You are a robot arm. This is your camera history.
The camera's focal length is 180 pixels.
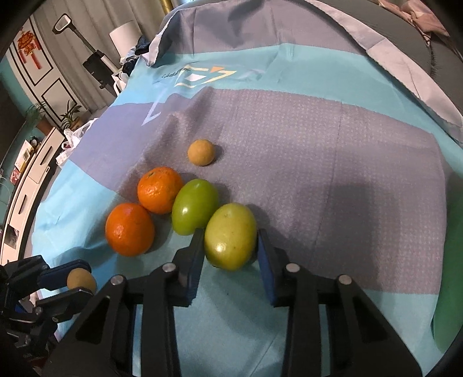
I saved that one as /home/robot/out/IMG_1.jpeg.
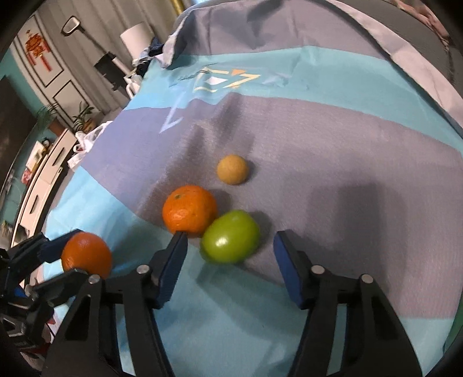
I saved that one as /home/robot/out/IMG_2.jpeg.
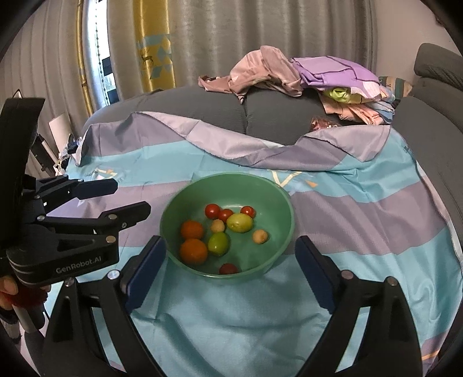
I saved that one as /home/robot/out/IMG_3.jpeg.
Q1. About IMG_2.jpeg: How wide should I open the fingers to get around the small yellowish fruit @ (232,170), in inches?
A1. approx. 1.1 inches

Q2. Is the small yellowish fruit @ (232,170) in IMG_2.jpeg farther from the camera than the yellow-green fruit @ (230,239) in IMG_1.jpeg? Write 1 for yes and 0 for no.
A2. 1

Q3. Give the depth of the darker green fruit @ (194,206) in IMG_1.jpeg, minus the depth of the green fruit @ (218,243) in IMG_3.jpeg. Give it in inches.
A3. -6.1 inches

